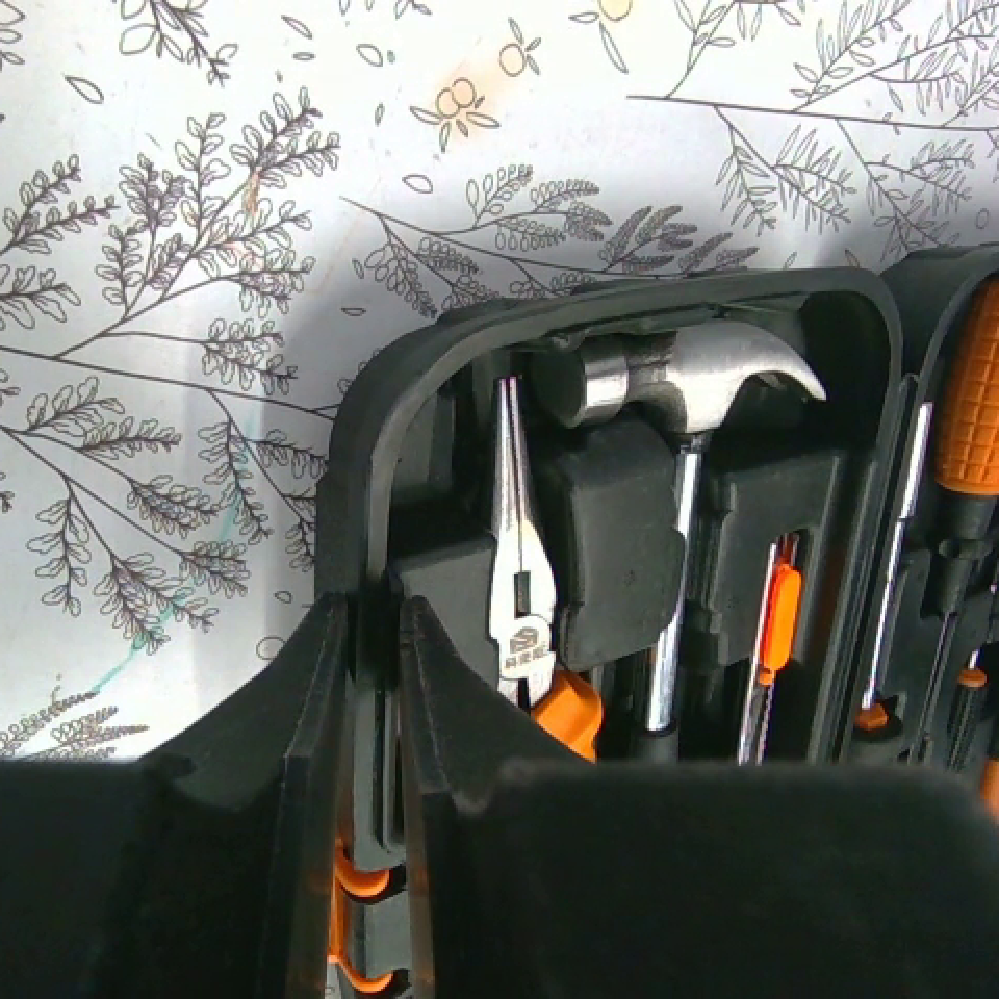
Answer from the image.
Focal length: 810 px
> How far must the jaws travel forward to reach the level of the thicker screwdriver near [997, 394] (inches)?
3.5 inches more.
> What forward distance along the gripper's axis separates the fingertips from the hammer (inches)?
I'd say 1.9 inches.
> Does reaching the hammer mean moving the hand left or right?
My answer: right.
